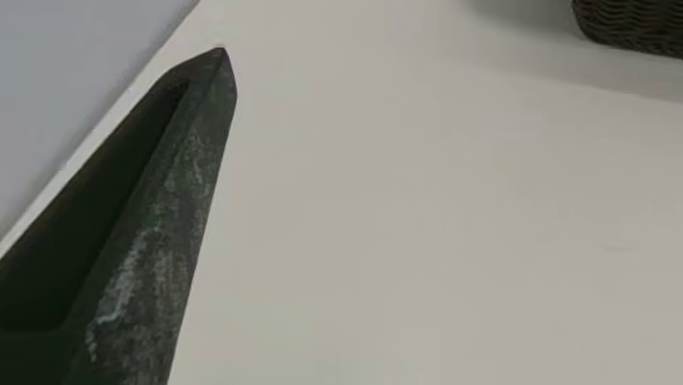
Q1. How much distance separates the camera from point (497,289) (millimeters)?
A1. 373 mm.

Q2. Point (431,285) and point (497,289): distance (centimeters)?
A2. 3.0 cm.

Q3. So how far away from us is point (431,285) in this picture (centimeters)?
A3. 37.7 cm.

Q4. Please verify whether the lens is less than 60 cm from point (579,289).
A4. Yes.

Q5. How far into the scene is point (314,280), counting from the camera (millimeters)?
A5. 380 mm.

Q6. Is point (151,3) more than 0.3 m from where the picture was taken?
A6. Yes.

